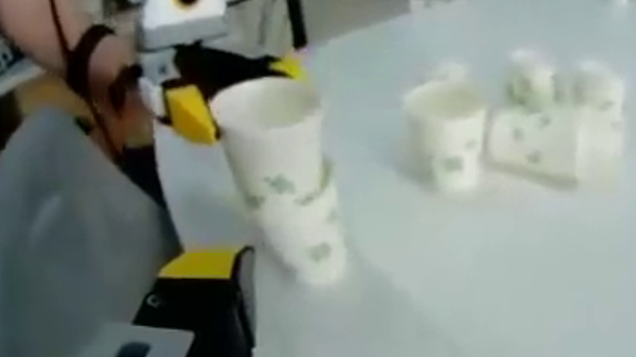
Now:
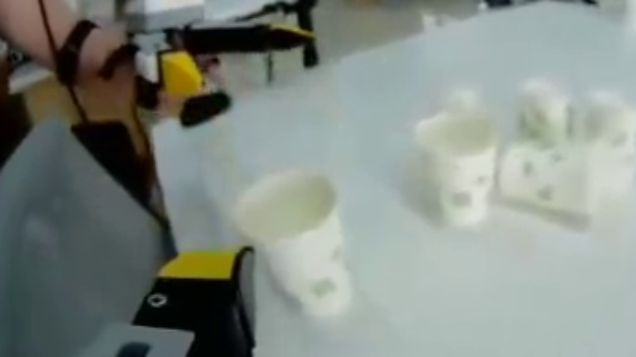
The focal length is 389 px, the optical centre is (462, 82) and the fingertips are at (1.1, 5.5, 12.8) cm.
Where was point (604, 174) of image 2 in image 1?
[591, 139]
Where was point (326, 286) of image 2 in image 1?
[322, 251]
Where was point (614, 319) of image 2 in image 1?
[607, 278]
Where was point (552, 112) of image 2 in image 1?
[539, 80]
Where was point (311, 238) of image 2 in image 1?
[307, 201]
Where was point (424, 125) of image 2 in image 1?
[414, 93]
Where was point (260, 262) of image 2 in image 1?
[259, 253]
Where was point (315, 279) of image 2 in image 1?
[311, 244]
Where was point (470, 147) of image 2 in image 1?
[459, 112]
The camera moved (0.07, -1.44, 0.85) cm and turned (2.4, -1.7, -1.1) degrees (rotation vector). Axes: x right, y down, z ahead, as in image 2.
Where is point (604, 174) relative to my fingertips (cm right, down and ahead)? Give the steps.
In image 1: (591, 139)
Lens distortion: too large to triangulate
Depth ~ 33.3 cm
Right of the camera ~ 12.9 cm
Down from the camera ~ 8.4 cm
Offset = (right, down, depth) - fingertips = (12.9, 8.4, 33.3) - (1.1, 5.5, 12.8) = (11.8, 2.9, 20.5) cm
Between the fingers? no
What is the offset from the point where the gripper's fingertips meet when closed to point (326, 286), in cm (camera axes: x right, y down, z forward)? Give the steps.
In image 1: (322, 251)
Lens distortion: too large to triangulate
Depth ~ 22.3 cm
Right of the camera ~ -9.2 cm
Down from the camera ~ 13.6 cm
Offset = (right, down, depth) - fingertips = (-9.2, 13.6, 22.3) - (1.1, 5.5, 12.8) = (-10.3, 8.1, 9.5) cm
Between the fingers? no
